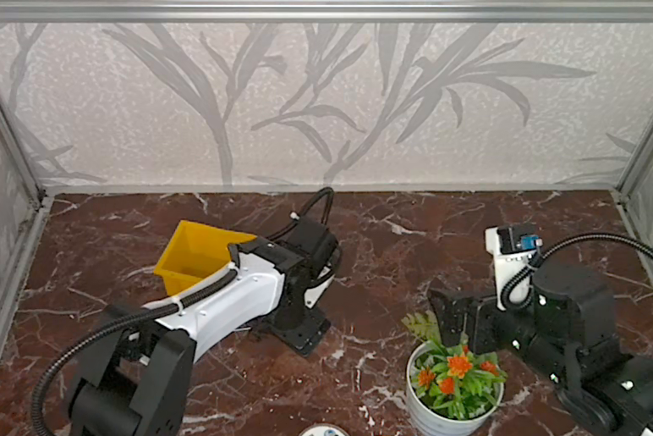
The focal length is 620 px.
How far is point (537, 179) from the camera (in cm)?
128.1
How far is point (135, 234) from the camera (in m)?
1.165
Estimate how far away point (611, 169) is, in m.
1.250
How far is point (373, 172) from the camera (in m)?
1.254
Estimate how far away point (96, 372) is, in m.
0.553
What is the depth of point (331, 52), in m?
1.052
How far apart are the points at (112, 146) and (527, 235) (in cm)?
83.0
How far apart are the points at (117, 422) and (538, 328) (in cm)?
40.2
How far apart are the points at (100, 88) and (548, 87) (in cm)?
79.7
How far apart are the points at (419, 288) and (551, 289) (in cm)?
51.8
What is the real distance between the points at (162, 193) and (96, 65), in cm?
28.2
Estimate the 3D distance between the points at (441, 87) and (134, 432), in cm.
82.3
